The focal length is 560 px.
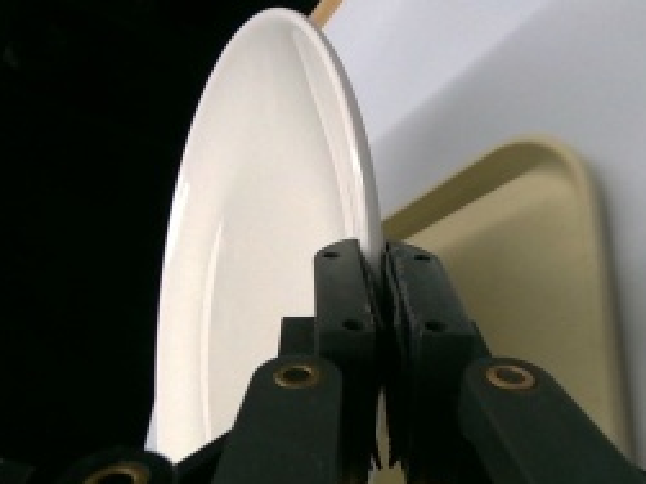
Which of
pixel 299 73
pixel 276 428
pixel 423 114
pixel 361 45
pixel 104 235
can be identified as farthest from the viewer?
pixel 104 235

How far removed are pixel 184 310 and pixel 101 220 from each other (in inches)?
46.79

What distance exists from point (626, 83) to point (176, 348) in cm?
20.9

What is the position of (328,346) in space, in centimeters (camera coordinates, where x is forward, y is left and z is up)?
(7.9, -0.1, -1.5)

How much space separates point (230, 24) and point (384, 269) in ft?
4.885

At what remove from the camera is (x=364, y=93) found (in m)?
0.362

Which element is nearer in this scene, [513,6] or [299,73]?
[299,73]

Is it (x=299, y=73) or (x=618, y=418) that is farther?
(x=299, y=73)

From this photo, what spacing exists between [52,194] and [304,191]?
4.232 ft

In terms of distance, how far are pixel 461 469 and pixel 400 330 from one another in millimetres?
21

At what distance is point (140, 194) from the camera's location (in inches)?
55.47

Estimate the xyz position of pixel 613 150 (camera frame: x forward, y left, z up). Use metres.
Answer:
(0.178, -0.092, 0.029)

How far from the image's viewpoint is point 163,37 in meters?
1.427

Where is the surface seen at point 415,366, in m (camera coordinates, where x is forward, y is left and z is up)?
(0.076, -0.013, -0.017)

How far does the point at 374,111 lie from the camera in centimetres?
33.9

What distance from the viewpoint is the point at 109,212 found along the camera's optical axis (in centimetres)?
136.2

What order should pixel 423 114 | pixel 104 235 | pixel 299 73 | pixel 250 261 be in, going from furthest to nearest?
pixel 104 235, pixel 423 114, pixel 250 261, pixel 299 73

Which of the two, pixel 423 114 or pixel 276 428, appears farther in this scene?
pixel 423 114

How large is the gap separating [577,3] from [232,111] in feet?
0.450

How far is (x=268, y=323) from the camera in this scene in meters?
0.205

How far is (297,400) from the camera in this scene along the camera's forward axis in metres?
0.066

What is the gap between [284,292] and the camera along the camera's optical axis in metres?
0.197

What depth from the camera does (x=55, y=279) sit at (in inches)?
49.51
